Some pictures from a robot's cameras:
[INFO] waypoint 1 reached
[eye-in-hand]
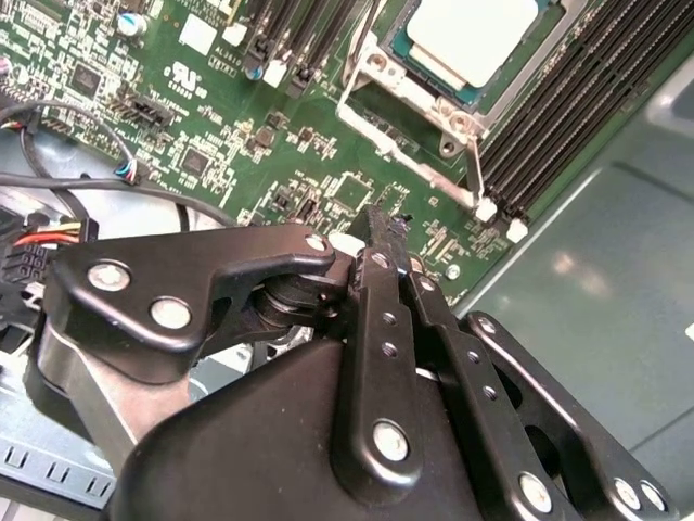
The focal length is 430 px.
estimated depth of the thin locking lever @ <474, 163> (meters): 0.206
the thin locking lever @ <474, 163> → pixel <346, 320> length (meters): 0.137
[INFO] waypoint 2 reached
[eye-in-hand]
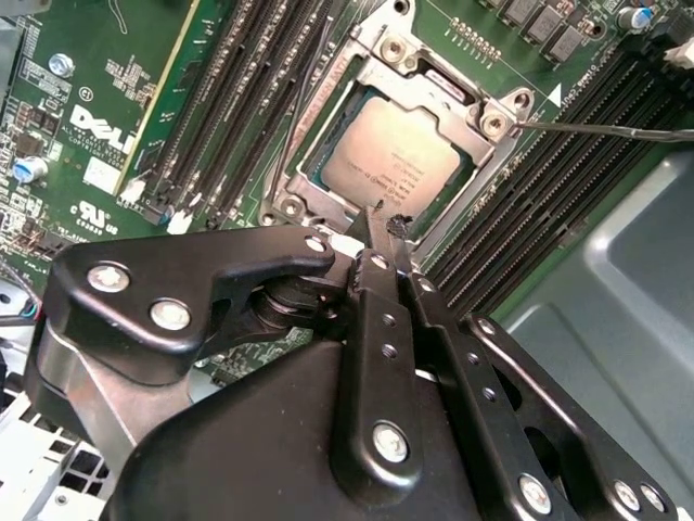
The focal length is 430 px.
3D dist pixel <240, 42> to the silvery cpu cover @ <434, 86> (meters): 0.070
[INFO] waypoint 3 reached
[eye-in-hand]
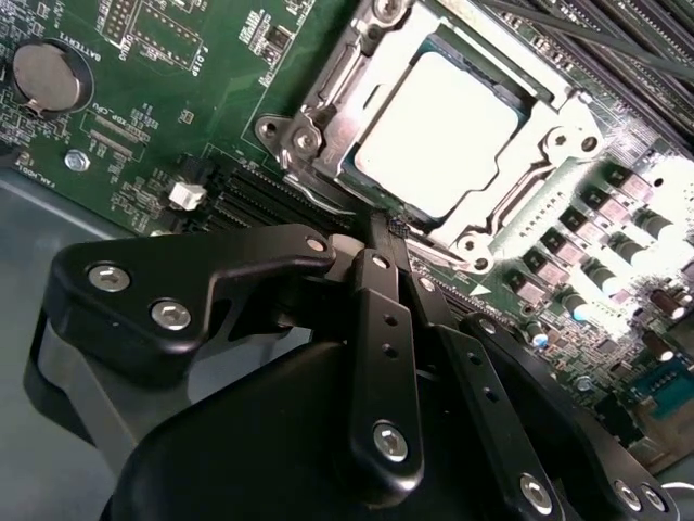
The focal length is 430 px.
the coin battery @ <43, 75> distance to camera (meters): 0.132
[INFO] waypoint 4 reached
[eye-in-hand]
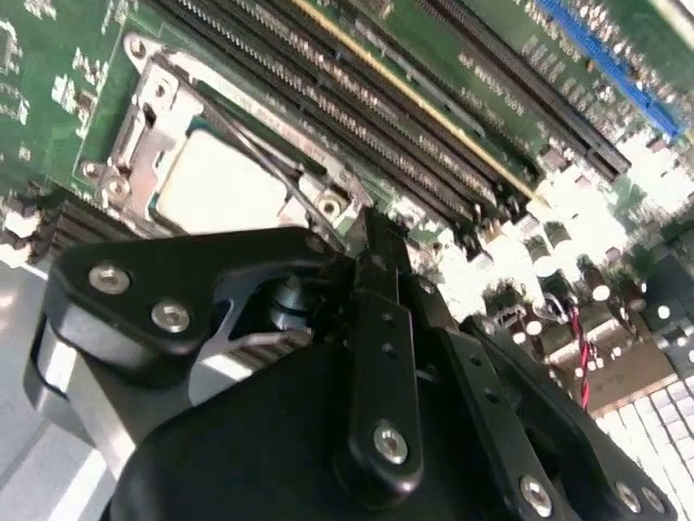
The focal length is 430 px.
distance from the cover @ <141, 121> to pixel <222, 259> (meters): 0.088
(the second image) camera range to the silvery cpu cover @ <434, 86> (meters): 0.153
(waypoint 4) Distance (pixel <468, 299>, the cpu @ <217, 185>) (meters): 0.113
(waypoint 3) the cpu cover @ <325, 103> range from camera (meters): 0.135
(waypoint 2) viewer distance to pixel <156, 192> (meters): 0.164
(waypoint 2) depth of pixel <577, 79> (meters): 0.156
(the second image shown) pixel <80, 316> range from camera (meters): 0.064
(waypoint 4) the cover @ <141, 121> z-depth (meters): 0.149
